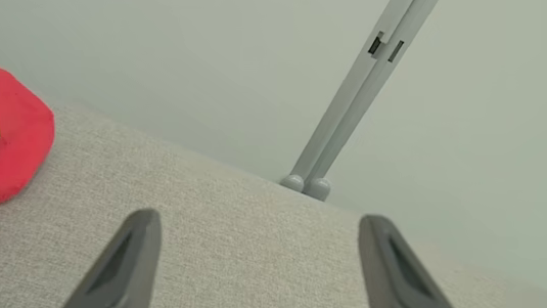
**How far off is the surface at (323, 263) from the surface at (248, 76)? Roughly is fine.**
roughly 40 cm

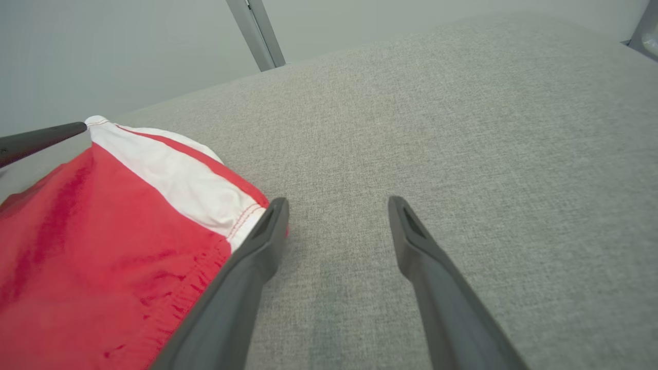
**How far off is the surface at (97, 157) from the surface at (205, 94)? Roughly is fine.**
roughly 15 cm

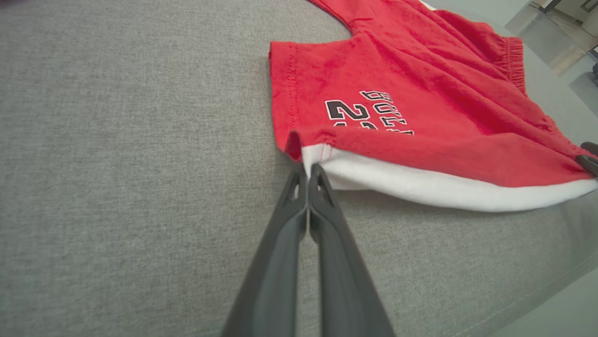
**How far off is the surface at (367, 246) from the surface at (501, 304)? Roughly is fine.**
roughly 11 cm

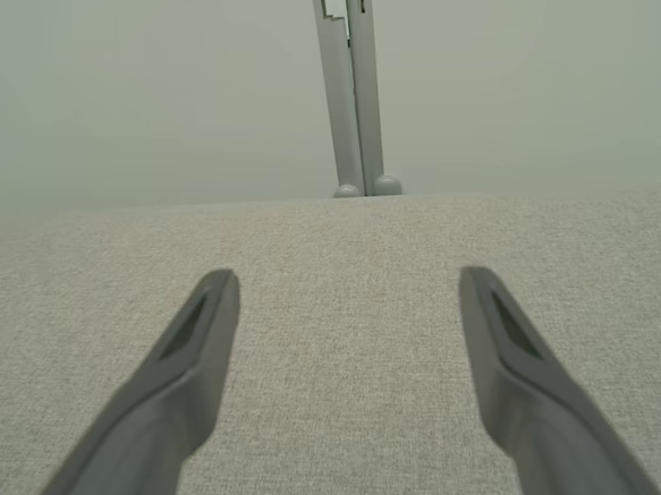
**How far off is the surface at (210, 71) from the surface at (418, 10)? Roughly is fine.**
roughly 27 cm

